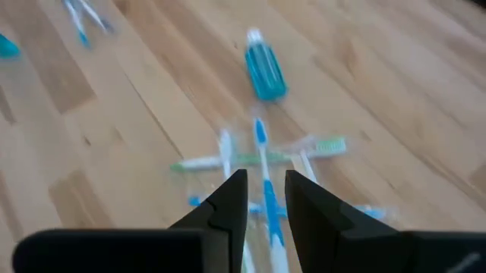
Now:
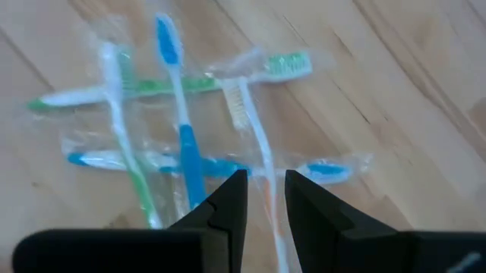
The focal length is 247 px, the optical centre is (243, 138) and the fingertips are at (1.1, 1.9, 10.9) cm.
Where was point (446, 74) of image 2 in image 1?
[443, 154]
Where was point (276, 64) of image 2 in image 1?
[323, 145]
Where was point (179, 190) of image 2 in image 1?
[261, 228]
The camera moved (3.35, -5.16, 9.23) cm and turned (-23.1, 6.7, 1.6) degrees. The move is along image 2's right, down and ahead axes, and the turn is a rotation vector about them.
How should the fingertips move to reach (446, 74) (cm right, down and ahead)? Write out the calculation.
Match in image 1: (443, 154)
Lens distortion: small
Without the rotation = (443, 154) rotated by (23.1, -6.7, -1.6) degrees = (408, 49)
Parallax in x = 408 − 446 = -38 px
Pixels from centre = 408 − 243 = 165 px
Depth = (focal length × move right − pixels from centre × move ahead) ÷ parallax = (247 × 3.35 − 165 × 9.23) ÷ (-38) = (827.45 − 1522.95) ÷ (-38) = -695.5 ÷ (-38) = 18.3 cm
Right of the camera ≈ 15.3 cm
Down from the camera ≈ -4.7 cm
Offset = (right, down, depth) − fingertips = (15.3, -4.7, 18.3) − (1.1, 1.9, 10.9) = (14.2, -6.6, 7.4) cm
Would closing now pinch that exact spot? no
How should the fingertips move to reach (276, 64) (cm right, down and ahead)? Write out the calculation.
Match in image 1: (323, 145)
Lens distortion: small, but there's too little parallax to triangulate reliably
Estimated depth ≈ 16.5 cm
Right of the camera = (x − centre x) × depth ÷ focal length = (276 − 243) × 16.5 ÷ 247 = 2.2 cm
Down from the camera = (y − centre y) × depth ÷ focal length = (64 − 138) × 16.5 ÷ 247 = -4.9 cm
Offset = (right, down, depth) − fingertips = (2.2, -4.9, 16.5) − (1.1, 1.9, 10.9) = (1.1, -6.8, 5.6) cm
Would closing now pinch that exact spot? no
